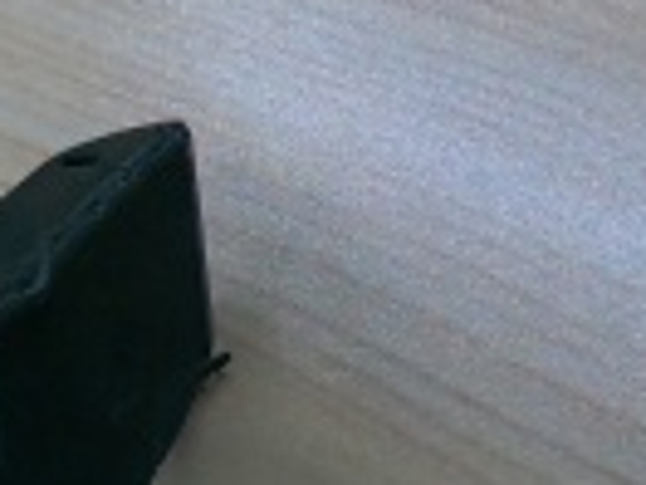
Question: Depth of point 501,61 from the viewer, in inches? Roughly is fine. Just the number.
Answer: 4

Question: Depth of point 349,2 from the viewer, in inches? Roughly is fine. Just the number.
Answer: 5

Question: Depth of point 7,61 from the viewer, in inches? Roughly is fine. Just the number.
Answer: 5

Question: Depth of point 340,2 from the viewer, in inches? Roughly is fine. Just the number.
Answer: 5

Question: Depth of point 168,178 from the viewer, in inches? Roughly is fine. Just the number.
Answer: 3

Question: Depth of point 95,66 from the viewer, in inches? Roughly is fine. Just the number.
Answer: 5

